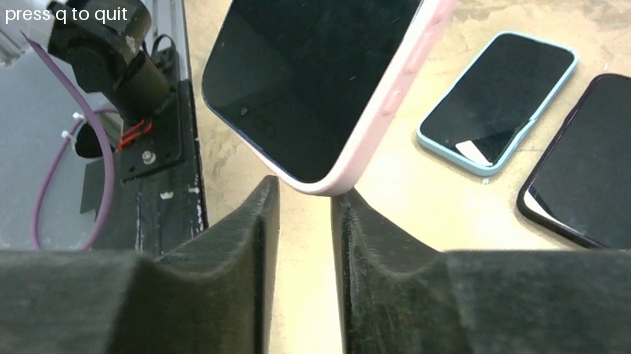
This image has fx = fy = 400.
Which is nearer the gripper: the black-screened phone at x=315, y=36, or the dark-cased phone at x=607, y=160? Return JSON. {"value": "black-screened phone"}
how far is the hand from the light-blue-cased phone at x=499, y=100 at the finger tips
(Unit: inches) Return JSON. {"value_in": 9.8}
